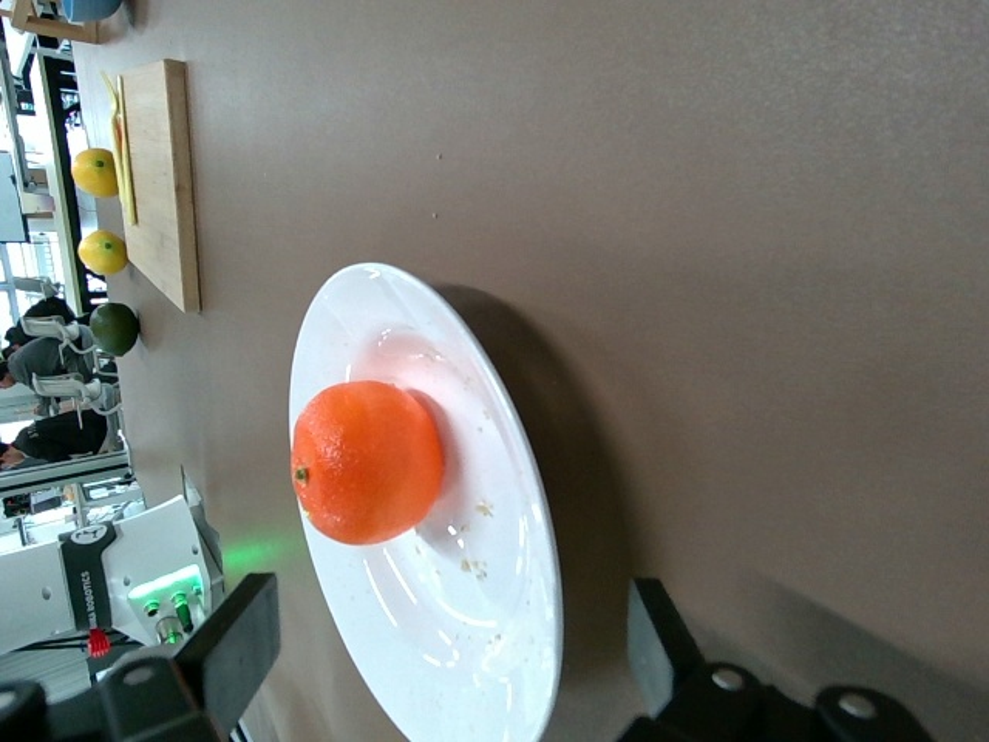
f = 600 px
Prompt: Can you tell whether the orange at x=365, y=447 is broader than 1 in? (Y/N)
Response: Y

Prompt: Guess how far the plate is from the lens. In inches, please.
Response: 11.2

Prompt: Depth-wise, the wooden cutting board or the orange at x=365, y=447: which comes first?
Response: orange

